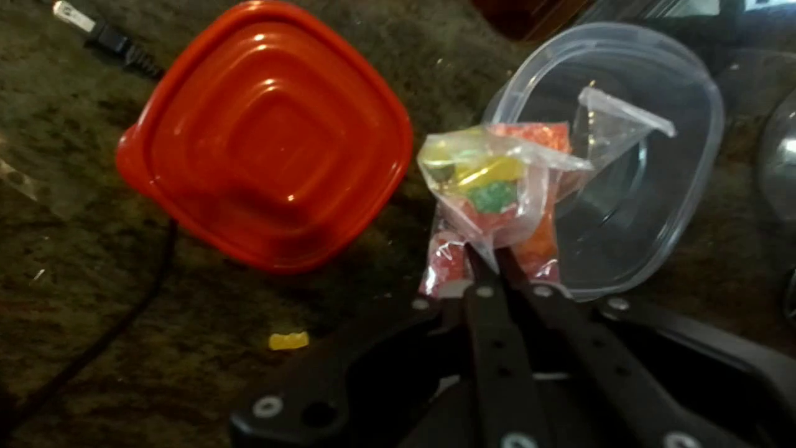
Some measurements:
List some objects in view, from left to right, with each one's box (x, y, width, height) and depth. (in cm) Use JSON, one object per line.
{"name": "black power cord", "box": [53, 0, 111, 80], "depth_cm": 24.3}
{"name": "red plastic lid", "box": [116, 1, 296, 272], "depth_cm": 29.8}
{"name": "yellow gummy bear", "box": [268, 332, 42, 18], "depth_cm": 36.2}
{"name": "yellow gummy bear", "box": [455, 156, 70, 36], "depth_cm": 14.6}

